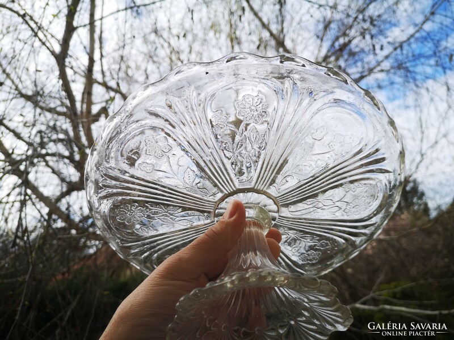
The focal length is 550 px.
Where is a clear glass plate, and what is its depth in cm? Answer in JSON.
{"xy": [247, 159], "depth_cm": 51.4}
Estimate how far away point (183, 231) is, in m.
0.559
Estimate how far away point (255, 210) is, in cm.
53.1
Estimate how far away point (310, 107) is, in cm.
50.7
